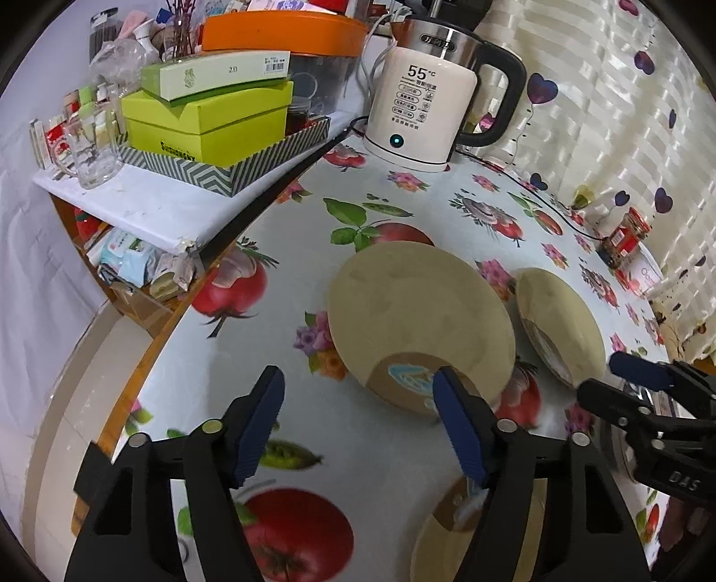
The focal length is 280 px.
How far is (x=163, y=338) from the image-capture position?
0.518ft

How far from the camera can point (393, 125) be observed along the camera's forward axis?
1.072 feet

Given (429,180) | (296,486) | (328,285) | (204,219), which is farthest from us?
(429,180)

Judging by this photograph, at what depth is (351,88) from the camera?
46.7 cm

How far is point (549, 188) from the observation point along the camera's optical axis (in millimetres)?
467

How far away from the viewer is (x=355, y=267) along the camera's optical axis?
205mm

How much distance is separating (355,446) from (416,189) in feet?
0.994

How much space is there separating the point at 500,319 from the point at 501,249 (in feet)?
0.428

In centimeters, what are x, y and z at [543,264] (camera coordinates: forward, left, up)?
(30.3, -25.1, 4.8)

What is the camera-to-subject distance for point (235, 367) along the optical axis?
16.2 centimetres

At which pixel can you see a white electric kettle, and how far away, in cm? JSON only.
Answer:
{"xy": [425, 103], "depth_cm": 28.6}

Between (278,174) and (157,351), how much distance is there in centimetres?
25.4

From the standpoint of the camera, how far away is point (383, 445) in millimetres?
152

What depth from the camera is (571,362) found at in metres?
0.206

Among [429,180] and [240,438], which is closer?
[240,438]

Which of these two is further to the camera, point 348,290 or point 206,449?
point 348,290

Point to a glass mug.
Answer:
(90, 148)

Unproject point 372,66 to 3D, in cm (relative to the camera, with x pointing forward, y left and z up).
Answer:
(40.6, -3.3, 47.5)

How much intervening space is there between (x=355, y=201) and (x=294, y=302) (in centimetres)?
14.5
